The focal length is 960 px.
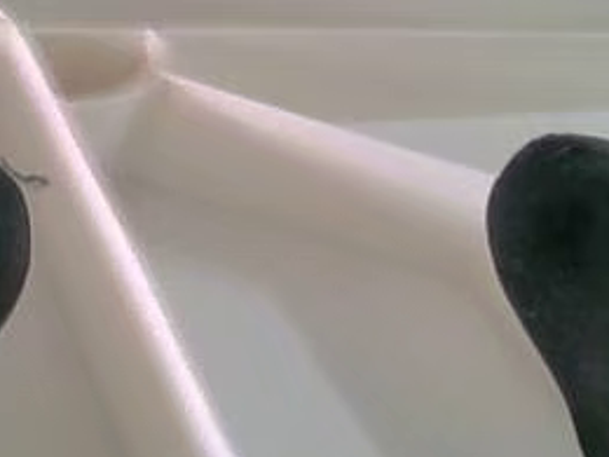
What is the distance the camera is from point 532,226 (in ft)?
0.311

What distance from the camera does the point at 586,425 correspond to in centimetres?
8.8

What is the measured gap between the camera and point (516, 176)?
100 millimetres

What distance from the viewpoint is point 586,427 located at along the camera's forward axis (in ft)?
0.289
